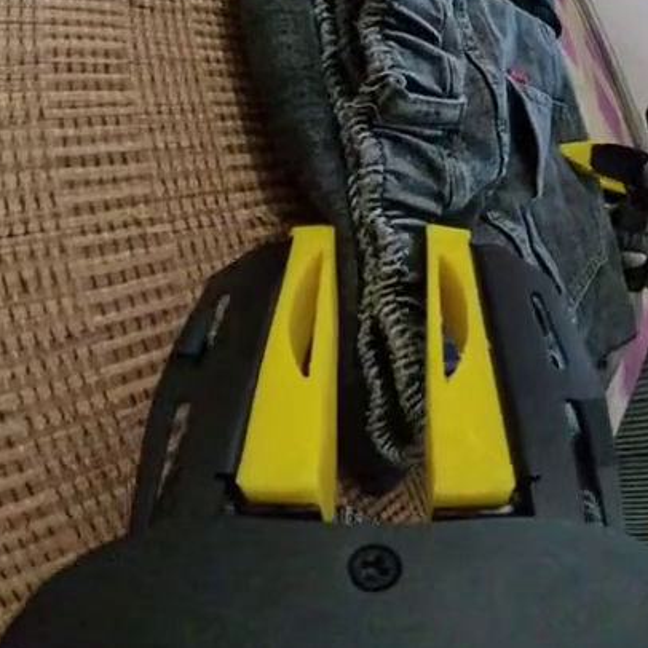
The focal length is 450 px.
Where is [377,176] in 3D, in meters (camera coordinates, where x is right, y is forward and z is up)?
(0.018, 0.149, 0.050)

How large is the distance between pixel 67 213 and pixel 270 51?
93mm

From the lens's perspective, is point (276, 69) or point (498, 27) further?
point (498, 27)

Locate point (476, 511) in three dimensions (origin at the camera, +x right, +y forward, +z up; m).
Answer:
(0.023, 0.067, -0.031)

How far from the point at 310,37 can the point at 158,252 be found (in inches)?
3.82

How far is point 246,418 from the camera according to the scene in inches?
3.12

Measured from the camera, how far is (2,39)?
11.1cm

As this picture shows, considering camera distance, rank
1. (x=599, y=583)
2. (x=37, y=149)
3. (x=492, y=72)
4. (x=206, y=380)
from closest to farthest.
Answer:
(x=599, y=583) < (x=206, y=380) < (x=37, y=149) < (x=492, y=72)

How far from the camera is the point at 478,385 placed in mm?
79

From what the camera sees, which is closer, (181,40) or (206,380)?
(206,380)

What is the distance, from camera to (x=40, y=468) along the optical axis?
0.387ft

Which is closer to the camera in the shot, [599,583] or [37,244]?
[599,583]

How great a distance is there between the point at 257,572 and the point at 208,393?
36 millimetres

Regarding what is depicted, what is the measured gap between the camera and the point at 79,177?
0.131m

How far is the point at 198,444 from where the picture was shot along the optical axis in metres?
0.076

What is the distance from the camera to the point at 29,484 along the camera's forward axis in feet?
0.377

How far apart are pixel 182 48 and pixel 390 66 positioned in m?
0.086

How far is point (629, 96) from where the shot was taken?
34.90 inches

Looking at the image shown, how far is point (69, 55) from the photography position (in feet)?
0.416

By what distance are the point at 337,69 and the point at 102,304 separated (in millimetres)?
115

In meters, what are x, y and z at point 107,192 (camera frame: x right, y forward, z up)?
(-0.073, 0.137, 0.040)

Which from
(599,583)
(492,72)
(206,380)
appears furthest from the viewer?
(492,72)

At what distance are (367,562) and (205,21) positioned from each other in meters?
0.199
